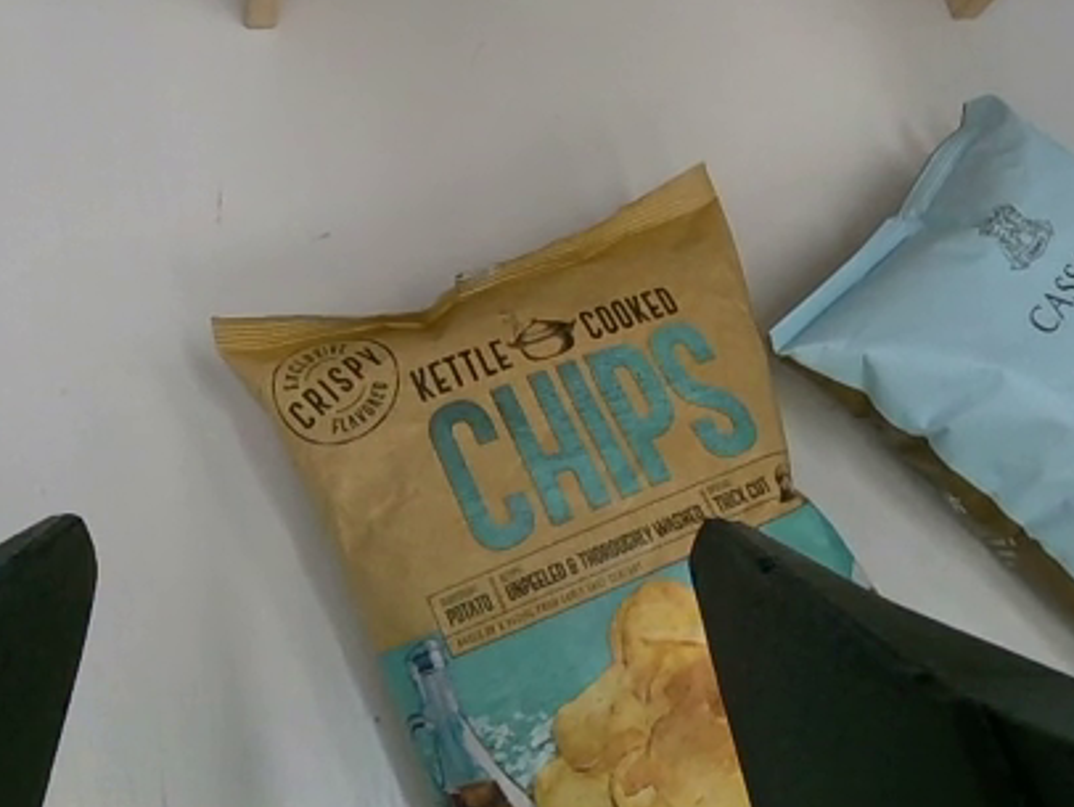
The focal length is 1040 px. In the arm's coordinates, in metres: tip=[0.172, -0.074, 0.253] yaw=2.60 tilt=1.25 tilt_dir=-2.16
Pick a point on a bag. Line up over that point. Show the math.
Bag: pixel (519, 448)
Going straight down, the gripper lands at: (296, 714)
Offset right in the image ~ 0.067 m
Offset up in the image ~ 0.084 m
Image right, in the arm's axes = (cos(yaw), sin(yaw)) = (cos(2.60), sin(2.60)) = (-0.857, 0.516)
Image up, in the arm's axes = (-sin(yaw), cos(yaw)) = (-0.516, -0.857)
Move = offset right * image right + offset up * image up = 0.067 * (-0.857, 0.516) + 0.084 * (-0.516, -0.857) = (-0.101, -0.037) m
Goal = tip + move = (0.172, -0.074) + (-0.101, -0.037) = (0.071, -0.111) m
Length of the move = sqrt((-0.101)**2 + (-0.037)**2) = 0.108 m
Lined up already (within 0.02 m)? 0.108 >= 0.02, so no
